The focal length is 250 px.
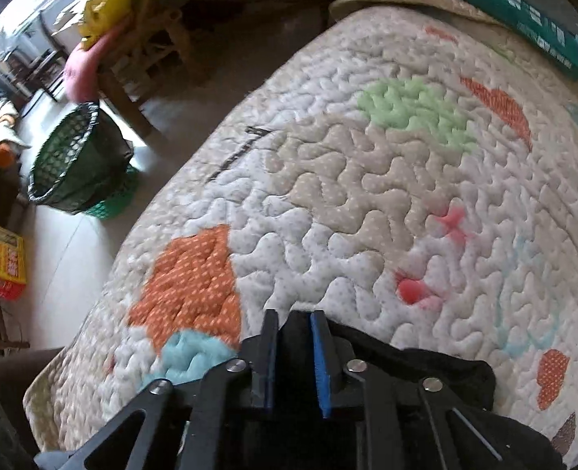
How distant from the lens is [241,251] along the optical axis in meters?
0.148

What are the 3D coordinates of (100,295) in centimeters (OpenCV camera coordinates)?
(-19.7, 5.9, 20.3)

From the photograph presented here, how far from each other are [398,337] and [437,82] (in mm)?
217

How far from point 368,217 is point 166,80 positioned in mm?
851

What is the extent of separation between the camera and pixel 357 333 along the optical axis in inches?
4.83

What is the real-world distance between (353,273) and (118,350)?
17.8 cm

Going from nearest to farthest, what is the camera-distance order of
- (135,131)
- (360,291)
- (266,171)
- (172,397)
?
(172,397) → (360,291) → (266,171) → (135,131)

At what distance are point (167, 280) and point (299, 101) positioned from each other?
16.6cm

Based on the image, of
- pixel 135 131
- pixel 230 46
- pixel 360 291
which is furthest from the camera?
pixel 230 46

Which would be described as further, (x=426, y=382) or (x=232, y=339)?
(x=232, y=339)

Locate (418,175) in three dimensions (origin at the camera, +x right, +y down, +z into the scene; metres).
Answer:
(0.085, -0.040, 0.147)

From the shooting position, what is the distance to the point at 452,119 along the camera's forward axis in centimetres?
15.7

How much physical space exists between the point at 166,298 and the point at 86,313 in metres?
0.630

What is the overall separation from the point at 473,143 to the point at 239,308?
210 millimetres

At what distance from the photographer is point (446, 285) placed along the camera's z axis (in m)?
0.129

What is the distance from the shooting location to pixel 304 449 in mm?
90

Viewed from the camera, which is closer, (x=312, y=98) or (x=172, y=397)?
(x=172, y=397)

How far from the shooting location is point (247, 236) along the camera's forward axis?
0.150m

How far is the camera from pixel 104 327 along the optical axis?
0.530 ft

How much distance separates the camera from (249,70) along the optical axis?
0.670 meters

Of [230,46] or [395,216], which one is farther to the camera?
[230,46]

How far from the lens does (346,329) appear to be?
124 mm

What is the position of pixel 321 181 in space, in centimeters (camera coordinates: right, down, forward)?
(2.0, -3.3, 15.3)
